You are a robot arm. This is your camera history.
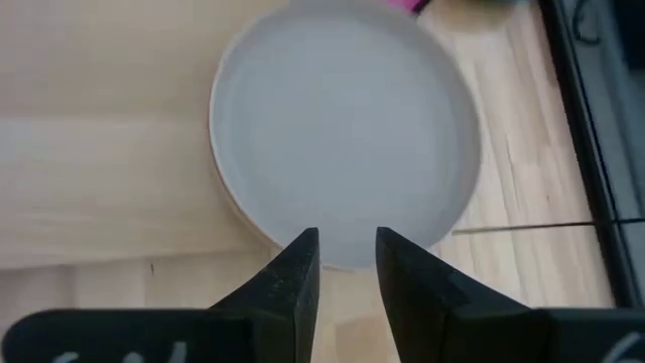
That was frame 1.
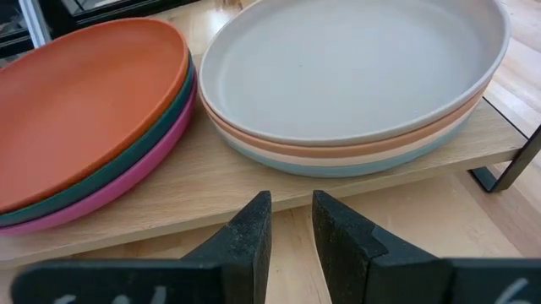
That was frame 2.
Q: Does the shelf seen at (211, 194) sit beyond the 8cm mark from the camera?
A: yes
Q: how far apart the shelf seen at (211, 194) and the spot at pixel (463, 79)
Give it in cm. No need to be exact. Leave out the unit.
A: 16
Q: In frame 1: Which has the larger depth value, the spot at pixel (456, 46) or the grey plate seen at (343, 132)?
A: spot at pixel (456, 46)
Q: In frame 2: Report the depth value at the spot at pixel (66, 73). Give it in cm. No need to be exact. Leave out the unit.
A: 25
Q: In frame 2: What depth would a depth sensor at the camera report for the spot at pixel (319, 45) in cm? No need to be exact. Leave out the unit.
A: 21
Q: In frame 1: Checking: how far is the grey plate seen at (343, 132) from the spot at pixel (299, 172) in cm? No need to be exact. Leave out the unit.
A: 4
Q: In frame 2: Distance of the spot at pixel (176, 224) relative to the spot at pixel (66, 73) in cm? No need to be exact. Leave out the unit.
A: 20
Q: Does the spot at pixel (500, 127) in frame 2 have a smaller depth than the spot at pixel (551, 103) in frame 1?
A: yes
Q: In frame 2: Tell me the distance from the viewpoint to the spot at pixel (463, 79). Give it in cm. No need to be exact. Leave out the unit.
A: 15
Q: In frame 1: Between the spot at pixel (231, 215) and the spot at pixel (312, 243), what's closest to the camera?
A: spot at pixel (312, 243)
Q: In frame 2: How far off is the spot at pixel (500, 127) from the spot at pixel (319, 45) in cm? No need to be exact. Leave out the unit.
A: 13
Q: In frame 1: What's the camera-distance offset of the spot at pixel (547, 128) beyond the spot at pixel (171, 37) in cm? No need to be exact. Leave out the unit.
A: 17
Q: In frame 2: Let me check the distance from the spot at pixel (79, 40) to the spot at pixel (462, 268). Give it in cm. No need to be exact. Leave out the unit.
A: 32
